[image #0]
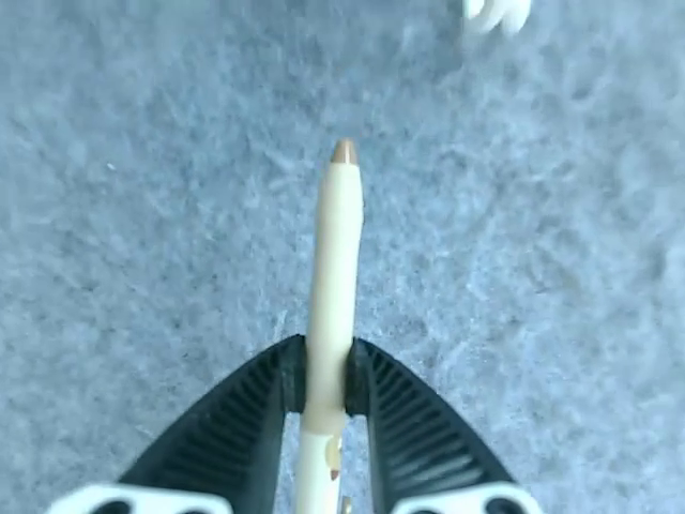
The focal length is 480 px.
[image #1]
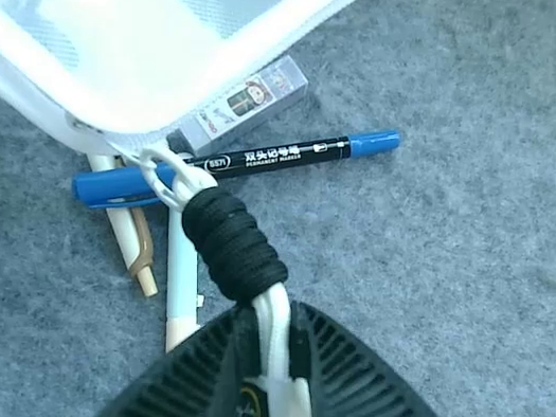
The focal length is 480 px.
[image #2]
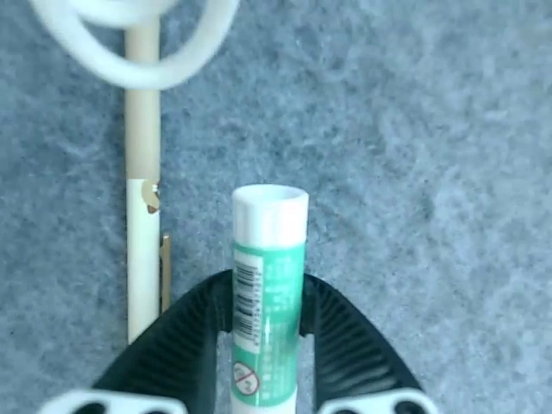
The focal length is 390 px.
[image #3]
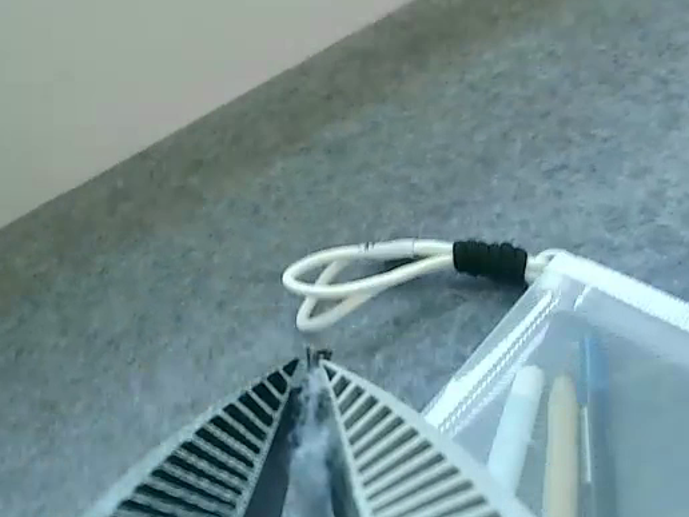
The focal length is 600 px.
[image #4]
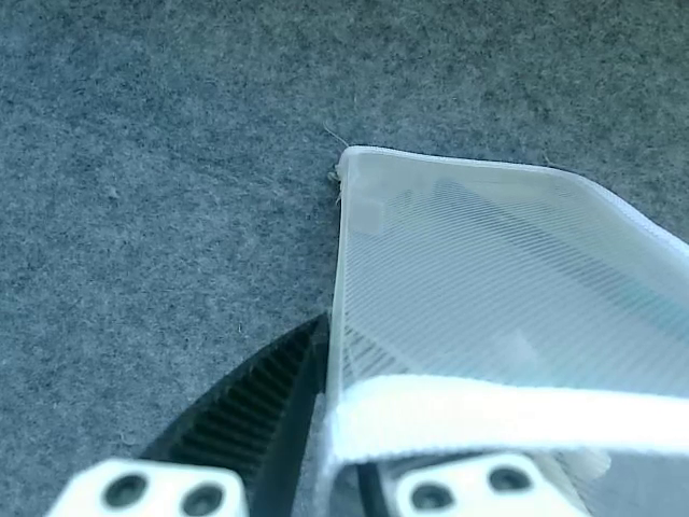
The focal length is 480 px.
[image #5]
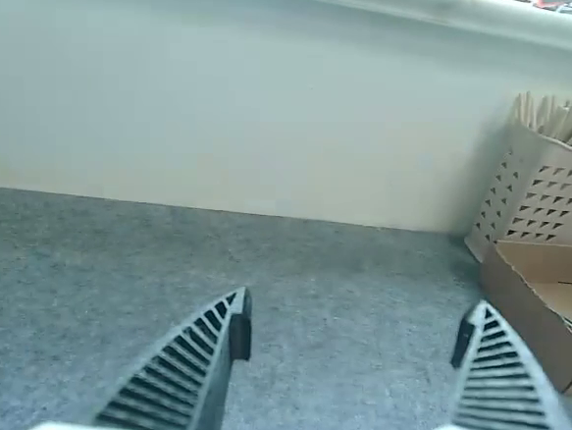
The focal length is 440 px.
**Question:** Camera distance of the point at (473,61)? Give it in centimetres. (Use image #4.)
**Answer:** 27.8 cm.

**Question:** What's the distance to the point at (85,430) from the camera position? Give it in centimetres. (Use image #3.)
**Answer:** Estimated at 30.7 cm.

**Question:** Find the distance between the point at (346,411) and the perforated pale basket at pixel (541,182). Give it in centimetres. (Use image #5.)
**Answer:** I get 34.2 cm.

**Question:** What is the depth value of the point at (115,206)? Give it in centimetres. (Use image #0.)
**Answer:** Looks like 15.1 cm.

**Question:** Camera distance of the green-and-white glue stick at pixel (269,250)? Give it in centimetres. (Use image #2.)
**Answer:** About 10.7 cm.

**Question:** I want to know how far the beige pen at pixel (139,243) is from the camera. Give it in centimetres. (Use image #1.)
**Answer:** Roughly 20.2 cm from the viewpoint.

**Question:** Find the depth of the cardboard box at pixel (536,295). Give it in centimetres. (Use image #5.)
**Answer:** Approximately 42.0 cm.

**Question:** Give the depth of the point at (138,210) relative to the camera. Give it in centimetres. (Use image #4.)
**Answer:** Estimated at 27.0 cm.

